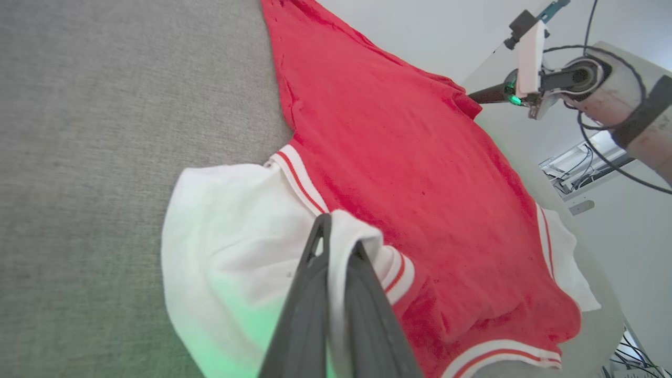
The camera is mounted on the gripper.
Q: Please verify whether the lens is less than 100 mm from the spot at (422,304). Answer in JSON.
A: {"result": false}
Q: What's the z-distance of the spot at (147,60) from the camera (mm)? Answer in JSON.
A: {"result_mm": 162}
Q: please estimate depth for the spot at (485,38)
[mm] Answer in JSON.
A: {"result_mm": 623}
